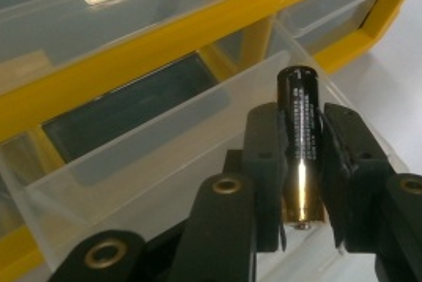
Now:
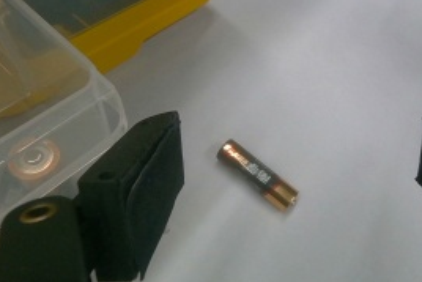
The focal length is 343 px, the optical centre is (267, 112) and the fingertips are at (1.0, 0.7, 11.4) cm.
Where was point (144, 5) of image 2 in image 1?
[328, 51]
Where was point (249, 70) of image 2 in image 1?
[400, 114]
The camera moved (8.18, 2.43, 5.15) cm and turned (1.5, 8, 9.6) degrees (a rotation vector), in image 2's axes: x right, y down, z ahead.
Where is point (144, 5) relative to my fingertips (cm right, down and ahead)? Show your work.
In image 1: (328, 51)
Lens distortion: small
With the camera's turn undone = (328, 51) rotated by (-1.5, -8, -9.6) degrees = (270, 56)
Parallax in x = 270 − 144 = 126 px
Pixels from centre = 270 − 267 = 3 px
Depth = (focal length × move right − pixels from centre × move ahead) ÷ parallax = (343 × 8.18 − 3 × 5.15) ÷ 126 = (2805.74 − 15.45) ÷ 126 = 2790.29 ÷ 126 = 22.1 cm
Right of the camera = (x − centre x) × depth ÷ focal length = (144 − 267) × 22.1 ÷ 343 = -7.9 cm
Down from the camera = (y − centre y) × depth ÷ focal length = (5 − 112) × 22.1 ÷ 343 = -6.9 cm
From the fingertips = (right, down, depth) − fingertips = (-7.9, -6.9, 22.1) − (1.0, 0.7, 11.4) = (-8.9, -7.6, 10.7) cm
Between the fingers? no
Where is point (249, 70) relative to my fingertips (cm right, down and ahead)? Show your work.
In image 1: (400, 114)
Lens distortion: small
With the camera's turn undone = (400, 114) rotated by (-1.5, -8, -9.6) degrees = (347, 105)
Parallax in x = 347 − 249 = 98 px
Pixels from centre = 347 − 267 = 80 px
Depth = (focal length × move right − pixels from centre × move ahead) ÷ parallax = (343 × 8.18 − 80 × 5.15) ÷ 98 = (2805.74 − 412) ÷ 98 = 2393.74 ÷ 98 = 24.4 cm
Right of the camera = (x − centre x) × depth ÷ focal length = (249 − 267) × 24.4 ÷ 343 = -1.3 cm
Down from the camera = (y − centre y) × depth ÷ focal length = (70 − 112) × 24.4 ÷ 343 = -3.0 cm
From the fingertips = (right, down, depth) − fingertips = (-1.3, -3.0, 24.4) − (1.0, 0.7, 11.4) = (-2.3, -3.7, 13.0) cm
Between the fingers? no
